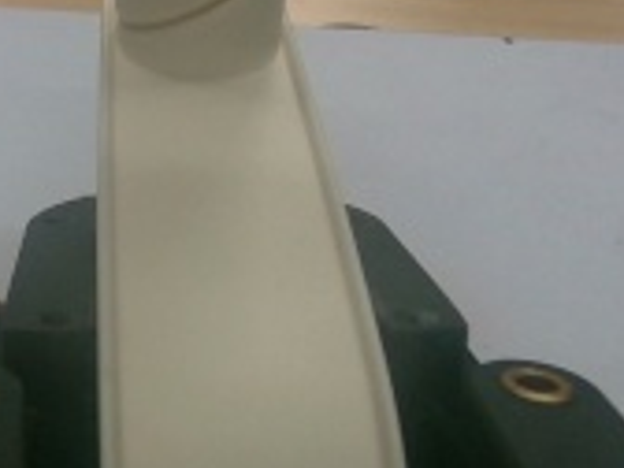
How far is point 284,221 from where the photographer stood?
0.077 metres

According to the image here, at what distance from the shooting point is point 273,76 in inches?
3.45

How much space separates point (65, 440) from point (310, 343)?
2.6 centimetres

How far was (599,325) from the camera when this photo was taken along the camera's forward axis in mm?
215

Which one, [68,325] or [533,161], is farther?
[533,161]

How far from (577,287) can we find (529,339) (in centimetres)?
2.6

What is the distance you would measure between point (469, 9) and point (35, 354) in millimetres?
336

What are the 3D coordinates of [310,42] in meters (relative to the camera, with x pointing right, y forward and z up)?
(-0.002, 0.303, 0.069)

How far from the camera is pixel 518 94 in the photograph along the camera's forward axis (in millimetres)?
293

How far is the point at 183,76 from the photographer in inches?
3.31

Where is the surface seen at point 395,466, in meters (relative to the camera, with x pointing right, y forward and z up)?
(0.007, 0.069, -0.019)

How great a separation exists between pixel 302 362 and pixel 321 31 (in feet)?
0.837

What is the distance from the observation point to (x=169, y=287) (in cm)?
7.1

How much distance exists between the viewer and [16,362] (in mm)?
75

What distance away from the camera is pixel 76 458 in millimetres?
74

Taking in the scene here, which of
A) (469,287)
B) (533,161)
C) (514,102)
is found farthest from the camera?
(514,102)

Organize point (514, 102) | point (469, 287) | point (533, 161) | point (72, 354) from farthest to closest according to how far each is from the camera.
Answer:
point (514, 102)
point (533, 161)
point (469, 287)
point (72, 354)

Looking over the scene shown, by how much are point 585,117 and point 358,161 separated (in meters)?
0.083

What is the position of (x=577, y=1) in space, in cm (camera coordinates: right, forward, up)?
(11.4, 39.6, 10.3)

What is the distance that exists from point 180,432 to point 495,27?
0.330 m

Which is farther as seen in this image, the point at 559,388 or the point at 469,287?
the point at 469,287

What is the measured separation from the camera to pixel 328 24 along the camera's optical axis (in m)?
0.355

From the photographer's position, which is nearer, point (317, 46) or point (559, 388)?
point (559, 388)
